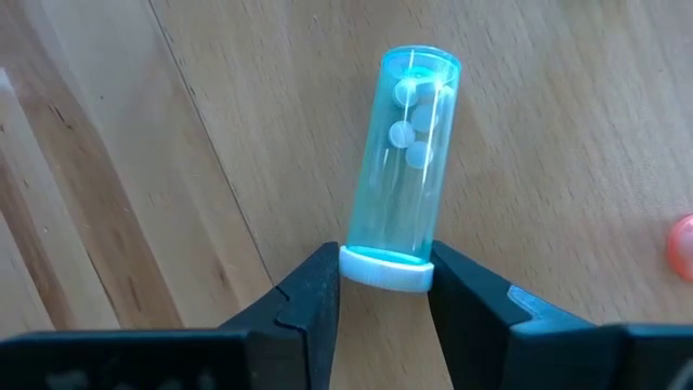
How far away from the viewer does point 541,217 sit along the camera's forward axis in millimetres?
264

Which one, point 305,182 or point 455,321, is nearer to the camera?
point 455,321

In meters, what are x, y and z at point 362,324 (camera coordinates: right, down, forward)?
(0.006, 0.096, 0.261)

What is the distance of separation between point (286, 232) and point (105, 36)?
0.193 m

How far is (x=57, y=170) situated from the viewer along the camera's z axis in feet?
0.827

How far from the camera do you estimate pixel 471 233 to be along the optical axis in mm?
263

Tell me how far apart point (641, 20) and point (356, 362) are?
33.1 centimetres

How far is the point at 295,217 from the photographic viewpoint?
0.258 meters

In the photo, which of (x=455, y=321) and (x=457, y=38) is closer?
(x=455, y=321)

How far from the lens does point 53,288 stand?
253mm

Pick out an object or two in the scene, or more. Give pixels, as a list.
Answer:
- green bottle [400,168]

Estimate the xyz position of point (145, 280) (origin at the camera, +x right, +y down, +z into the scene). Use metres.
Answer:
(-0.153, 0.062, 0.255)

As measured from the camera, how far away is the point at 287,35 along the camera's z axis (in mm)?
255

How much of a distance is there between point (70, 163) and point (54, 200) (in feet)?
0.099

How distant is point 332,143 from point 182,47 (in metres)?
0.130

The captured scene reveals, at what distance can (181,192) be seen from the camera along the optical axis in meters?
0.255

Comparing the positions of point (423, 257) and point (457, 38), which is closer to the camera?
point (423, 257)

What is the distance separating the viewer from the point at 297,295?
7.2 cm
